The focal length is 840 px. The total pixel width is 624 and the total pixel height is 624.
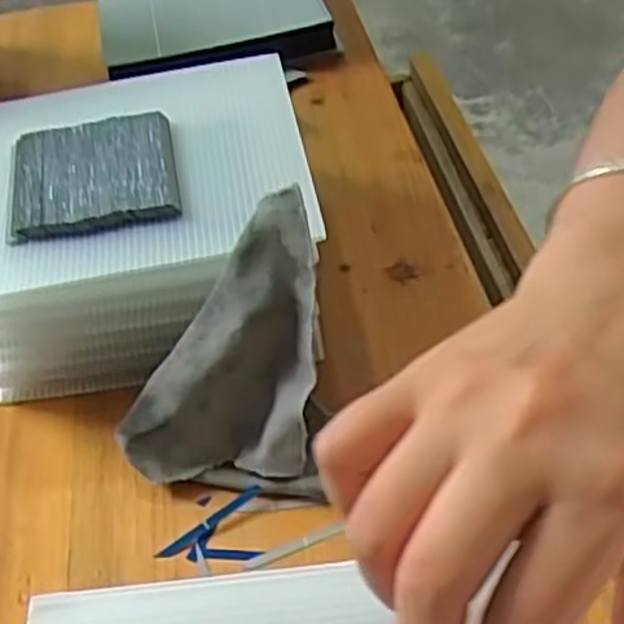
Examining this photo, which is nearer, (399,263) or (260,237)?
(260,237)

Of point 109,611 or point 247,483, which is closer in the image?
point 109,611

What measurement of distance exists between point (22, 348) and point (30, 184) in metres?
0.080

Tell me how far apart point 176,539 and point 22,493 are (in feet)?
0.245

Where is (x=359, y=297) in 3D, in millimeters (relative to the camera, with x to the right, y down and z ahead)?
(24, -7, 426)

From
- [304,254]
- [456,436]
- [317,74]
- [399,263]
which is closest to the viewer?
[456,436]

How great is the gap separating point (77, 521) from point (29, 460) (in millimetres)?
43

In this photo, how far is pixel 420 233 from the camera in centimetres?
45.4

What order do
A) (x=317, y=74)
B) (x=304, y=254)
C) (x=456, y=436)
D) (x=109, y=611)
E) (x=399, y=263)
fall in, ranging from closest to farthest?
1. (x=456, y=436)
2. (x=109, y=611)
3. (x=304, y=254)
4. (x=399, y=263)
5. (x=317, y=74)

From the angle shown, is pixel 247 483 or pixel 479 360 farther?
pixel 247 483

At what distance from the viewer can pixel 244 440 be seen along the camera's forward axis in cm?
35.7

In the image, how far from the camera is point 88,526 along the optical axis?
13.56 inches

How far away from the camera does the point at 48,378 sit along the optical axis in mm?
384

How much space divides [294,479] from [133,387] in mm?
97

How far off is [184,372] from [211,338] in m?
0.018

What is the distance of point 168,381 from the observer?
1.129 feet

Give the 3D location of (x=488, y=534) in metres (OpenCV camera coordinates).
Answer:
(0.041, 0.051, 0.194)

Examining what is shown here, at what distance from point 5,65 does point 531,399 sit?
1.789 feet

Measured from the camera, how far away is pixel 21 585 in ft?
1.072

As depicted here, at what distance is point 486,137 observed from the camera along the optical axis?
1.602m

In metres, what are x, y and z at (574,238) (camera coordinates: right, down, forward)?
(0.083, -0.023, 0.271)

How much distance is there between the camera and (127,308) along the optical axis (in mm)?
360

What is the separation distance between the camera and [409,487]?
0.208 m
